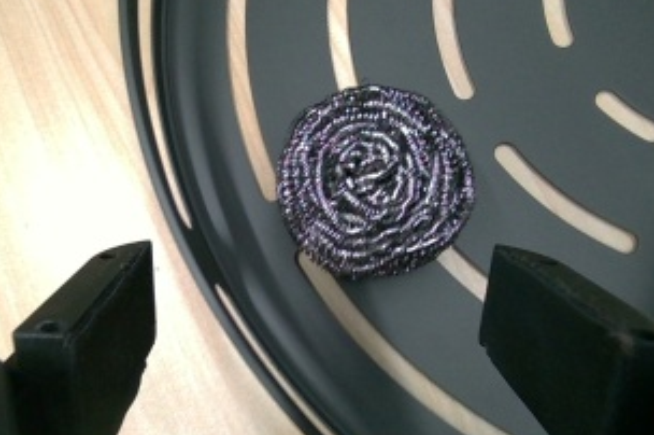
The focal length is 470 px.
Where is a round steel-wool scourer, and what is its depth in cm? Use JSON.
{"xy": [375, 192], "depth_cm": 13.2}
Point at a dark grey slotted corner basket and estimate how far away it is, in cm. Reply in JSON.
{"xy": [648, 52], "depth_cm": 16.9}
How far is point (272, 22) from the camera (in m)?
0.18
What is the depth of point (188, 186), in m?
0.18
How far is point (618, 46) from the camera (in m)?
0.17
